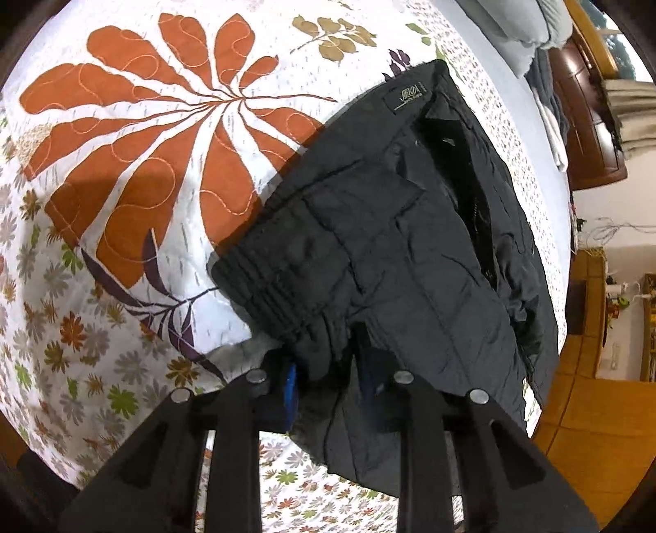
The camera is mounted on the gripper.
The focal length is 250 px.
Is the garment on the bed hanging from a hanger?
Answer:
No, it's lying on the bedding.
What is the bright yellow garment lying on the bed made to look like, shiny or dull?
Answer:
The garment is black, not yellow, and looks slightly shiny.
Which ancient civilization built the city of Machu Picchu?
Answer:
The Inca.
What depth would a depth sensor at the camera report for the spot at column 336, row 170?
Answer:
11.8 cm.
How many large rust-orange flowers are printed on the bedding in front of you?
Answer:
There is one large rust-orange flower.
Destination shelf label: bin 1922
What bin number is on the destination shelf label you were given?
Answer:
The label says bin 1922.
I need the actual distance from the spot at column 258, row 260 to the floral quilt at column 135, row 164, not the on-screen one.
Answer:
6.8 cm.
